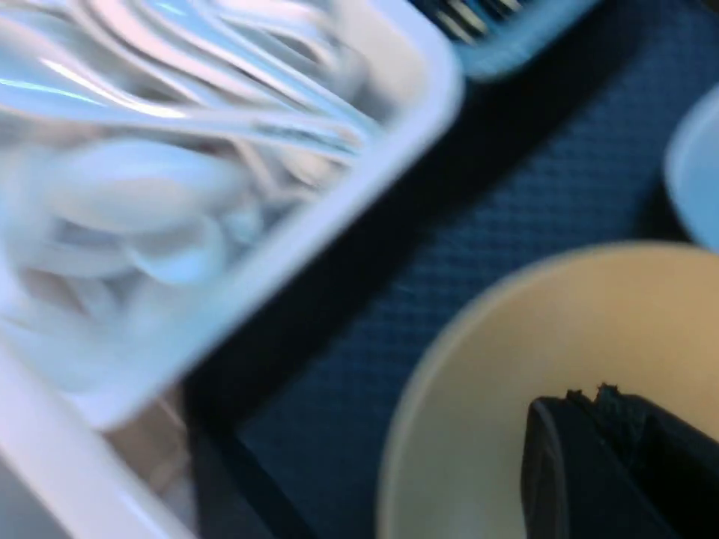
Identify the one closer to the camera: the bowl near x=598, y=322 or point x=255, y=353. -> the bowl near x=598, y=322
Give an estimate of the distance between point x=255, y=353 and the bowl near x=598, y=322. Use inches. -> 6.4 inches
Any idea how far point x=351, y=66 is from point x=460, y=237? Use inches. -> 4.2 inches
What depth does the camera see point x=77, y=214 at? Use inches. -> 11.2 inches
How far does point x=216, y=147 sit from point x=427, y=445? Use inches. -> 6.4 inches
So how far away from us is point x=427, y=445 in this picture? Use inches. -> 10.0 inches
